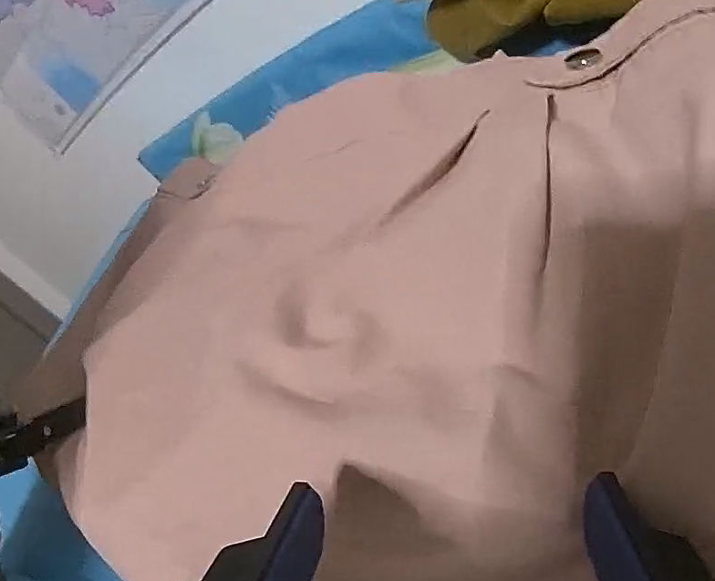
Q1. Quick one: depth of the surface at <371, 70> in cm? Just the number.
A1. 48

Q2. Quick one: depth of the surface at <26, 557> in cm? Just the number.
A2. 33

Q3. Quick one: depth of the surface at <15, 353> in cm? Just the number.
A3. 134

